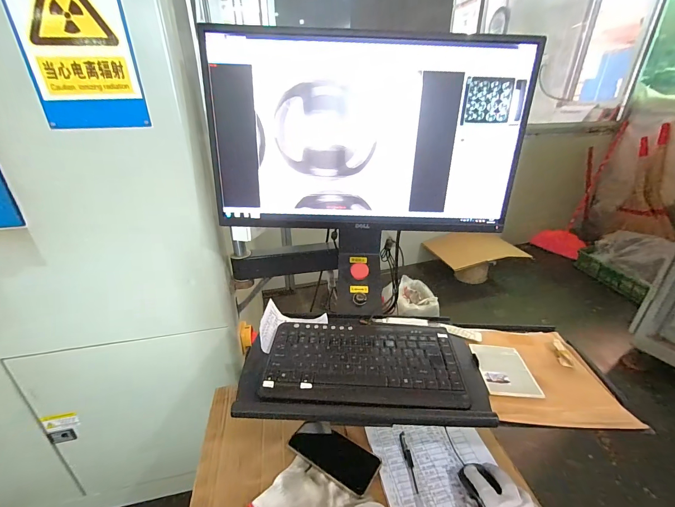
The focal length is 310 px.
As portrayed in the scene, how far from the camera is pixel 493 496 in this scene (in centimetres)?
46.2

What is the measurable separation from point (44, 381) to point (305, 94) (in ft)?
3.031

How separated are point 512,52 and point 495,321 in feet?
5.851

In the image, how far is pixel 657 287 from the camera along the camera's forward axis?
1.318 m

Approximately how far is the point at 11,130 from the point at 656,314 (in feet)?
7.061

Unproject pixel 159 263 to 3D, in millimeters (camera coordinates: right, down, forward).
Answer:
(-393, 23, 686)

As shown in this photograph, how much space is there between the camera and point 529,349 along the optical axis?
56.8 centimetres

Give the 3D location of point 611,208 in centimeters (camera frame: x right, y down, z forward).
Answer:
(196.9, -32.3, 223.5)

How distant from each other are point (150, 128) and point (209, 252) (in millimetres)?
262

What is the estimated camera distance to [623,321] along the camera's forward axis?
4.834ft

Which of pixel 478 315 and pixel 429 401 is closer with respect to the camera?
pixel 429 401

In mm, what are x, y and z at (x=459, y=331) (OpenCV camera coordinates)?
(237, 151, 601)

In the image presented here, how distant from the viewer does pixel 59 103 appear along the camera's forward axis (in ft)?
1.712

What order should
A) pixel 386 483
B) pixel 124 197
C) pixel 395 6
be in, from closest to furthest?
1. pixel 386 483
2. pixel 124 197
3. pixel 395 6

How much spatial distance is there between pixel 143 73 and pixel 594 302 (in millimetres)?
2031

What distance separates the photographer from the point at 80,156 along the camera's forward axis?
565mm

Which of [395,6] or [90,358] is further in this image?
[395,6]

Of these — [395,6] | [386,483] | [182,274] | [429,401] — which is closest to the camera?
[429,401]

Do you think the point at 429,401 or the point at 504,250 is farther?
the point at 504,250

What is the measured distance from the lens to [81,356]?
31.63 inches

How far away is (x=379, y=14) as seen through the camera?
2.125 meters

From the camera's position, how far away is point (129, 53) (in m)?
0.507

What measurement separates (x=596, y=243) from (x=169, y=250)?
262.5 centimetres
